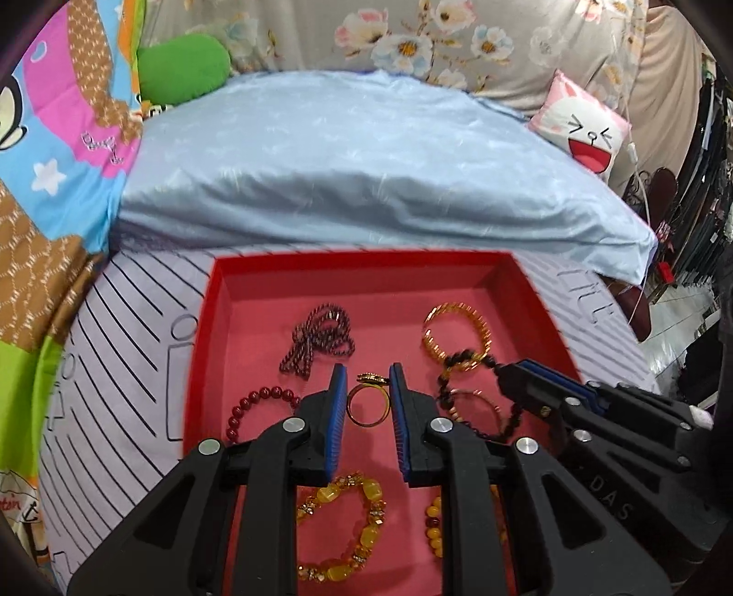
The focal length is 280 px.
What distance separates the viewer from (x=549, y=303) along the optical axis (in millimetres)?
257

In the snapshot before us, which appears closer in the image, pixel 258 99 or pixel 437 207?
pixel 437 207

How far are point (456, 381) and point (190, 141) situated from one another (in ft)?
1.60

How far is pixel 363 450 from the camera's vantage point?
6.14 inches

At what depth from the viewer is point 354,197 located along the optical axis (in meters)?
0.32

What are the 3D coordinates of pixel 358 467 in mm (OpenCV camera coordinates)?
(-5, 103, 149)

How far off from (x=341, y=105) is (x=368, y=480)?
0.64 meters

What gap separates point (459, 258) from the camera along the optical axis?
21.8cm

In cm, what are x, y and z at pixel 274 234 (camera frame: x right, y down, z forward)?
(-11.4, -7.9, 33.0)

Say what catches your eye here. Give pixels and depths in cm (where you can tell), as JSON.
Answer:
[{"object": "gold ring", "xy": [367, 406]}, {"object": "red tray", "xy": [206, 349], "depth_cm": 15.0}]

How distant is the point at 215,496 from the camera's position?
5.0 cm

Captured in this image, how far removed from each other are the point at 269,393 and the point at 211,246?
0.816 feet

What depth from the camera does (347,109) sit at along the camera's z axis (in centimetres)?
48.9

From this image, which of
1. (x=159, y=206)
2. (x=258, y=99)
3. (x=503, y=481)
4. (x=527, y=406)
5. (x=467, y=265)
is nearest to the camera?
(x=503, y=481)

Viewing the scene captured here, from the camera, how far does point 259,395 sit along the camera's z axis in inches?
6.51

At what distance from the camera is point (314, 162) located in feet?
1.01

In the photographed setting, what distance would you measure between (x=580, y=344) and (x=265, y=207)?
0.38m

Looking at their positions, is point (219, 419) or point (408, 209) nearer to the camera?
point (219, 419)
